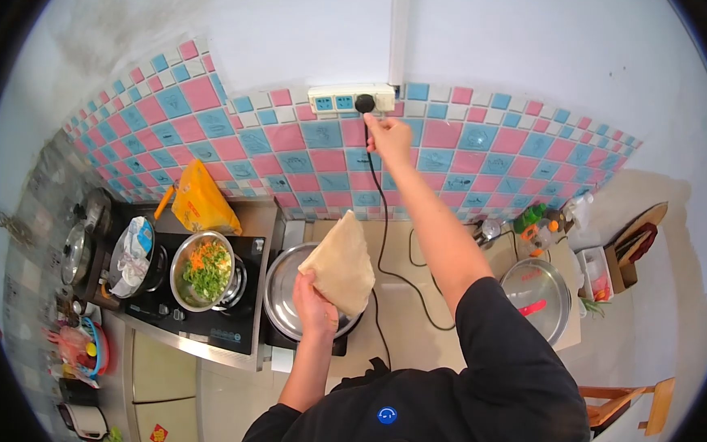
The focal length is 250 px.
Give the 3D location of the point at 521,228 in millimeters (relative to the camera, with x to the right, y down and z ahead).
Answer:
(800, 34, 994)

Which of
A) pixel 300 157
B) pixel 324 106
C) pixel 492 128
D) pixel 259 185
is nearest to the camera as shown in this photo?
pixel 324 106

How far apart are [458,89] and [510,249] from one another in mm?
827

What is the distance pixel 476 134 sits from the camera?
0.556 meters

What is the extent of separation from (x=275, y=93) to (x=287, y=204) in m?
0.505

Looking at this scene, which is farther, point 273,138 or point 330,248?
point 273,138

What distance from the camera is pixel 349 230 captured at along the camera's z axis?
45.7 cm

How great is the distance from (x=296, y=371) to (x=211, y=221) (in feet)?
1.995

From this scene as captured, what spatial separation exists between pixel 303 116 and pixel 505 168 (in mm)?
613

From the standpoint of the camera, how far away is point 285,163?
705 mm

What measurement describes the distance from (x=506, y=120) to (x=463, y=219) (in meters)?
0.530

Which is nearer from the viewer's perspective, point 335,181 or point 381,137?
point 381,137

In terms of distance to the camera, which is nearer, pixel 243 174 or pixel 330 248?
pixel 330 248

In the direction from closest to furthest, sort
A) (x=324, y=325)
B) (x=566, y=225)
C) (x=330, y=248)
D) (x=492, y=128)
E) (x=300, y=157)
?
(x=324, y=325) < (x=330, y=248) < (x=492, y=128) < (x=300, y=157) < (x=566, y=225)

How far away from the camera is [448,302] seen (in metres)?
0.339

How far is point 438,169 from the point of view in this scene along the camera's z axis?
2.309 feet

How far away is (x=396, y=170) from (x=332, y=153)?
29.6 centimetres

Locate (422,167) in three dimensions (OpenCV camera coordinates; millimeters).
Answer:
(202, -158, 700)

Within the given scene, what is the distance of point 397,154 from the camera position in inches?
16.44

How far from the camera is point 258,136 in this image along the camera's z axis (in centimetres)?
60.1

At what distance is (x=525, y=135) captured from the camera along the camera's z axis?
53.1 centimetres

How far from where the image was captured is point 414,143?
0.614 m

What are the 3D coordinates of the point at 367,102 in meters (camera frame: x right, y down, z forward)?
(0.026, -0.233, 0.450)
